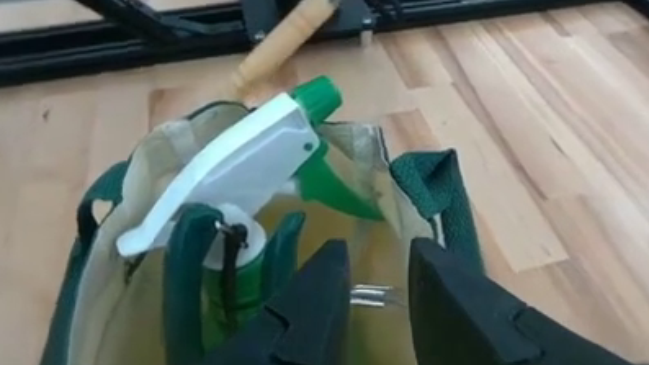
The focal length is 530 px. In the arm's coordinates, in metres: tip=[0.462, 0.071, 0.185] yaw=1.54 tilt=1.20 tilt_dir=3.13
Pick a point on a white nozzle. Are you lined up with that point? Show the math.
White nozzle: at (255, 167)
Spot straight below the gripper: below the picture
Error right in the picture ≈ -0.040 m
Error up in the picture ≈ 0.072 m
Picture right, in the arm's axes = (cos(yaw), sin(yaw)) = (cos(1.54), sin(1.54)) = (0.031, 1.000)
Picture up, in the arm's axes = (-sin(yaw), cos(yaw)) = (-1.000, 0.031)
Move = error right × picture right + error up × picture up = -0.040 × (0.031, 1.000) + 0.072 × (-1.000, 0.031) = (-0.073, -0.038) m
Goal = tip + move = (0.462, 0.071) + (-0.073, -0.038) = (0.389, 0.033) m
Distance to move = √((-0.073)² + (-0.038)²) = 0.082 m
Lined up (within 0.02 m)? 0.082 ≥ 0.02, so no
